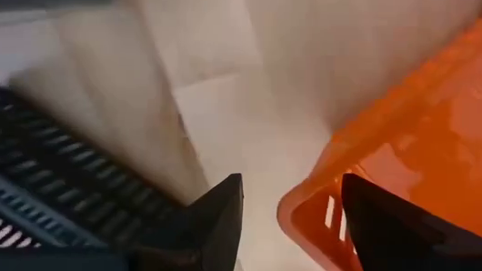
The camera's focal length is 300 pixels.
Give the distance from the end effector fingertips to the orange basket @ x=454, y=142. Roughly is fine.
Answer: 0.07 meters away.
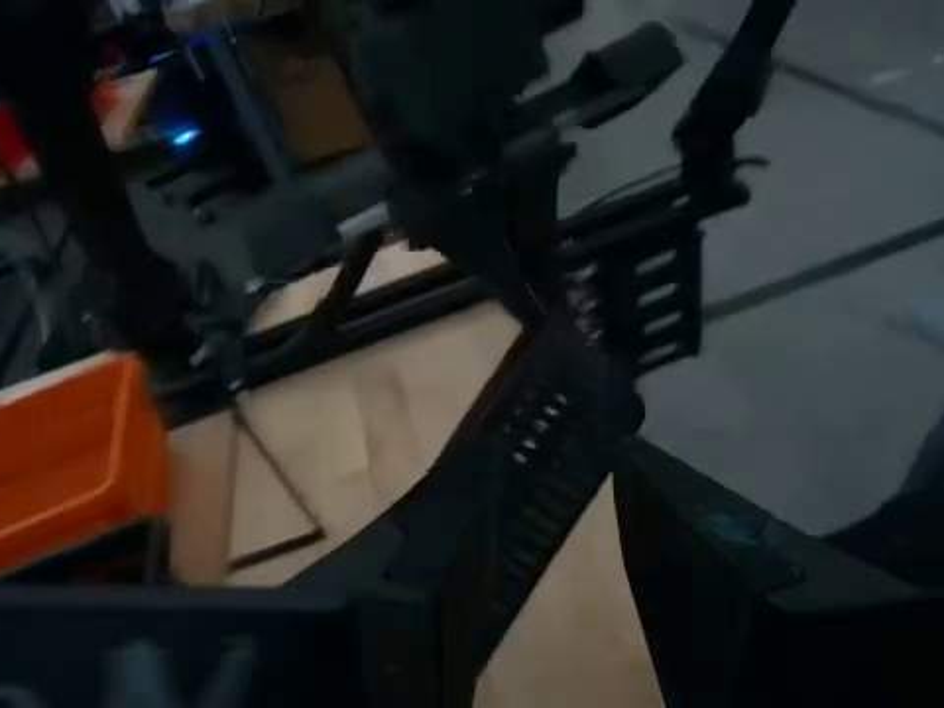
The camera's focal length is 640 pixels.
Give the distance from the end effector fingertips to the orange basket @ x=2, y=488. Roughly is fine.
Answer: 0.42 meters away.
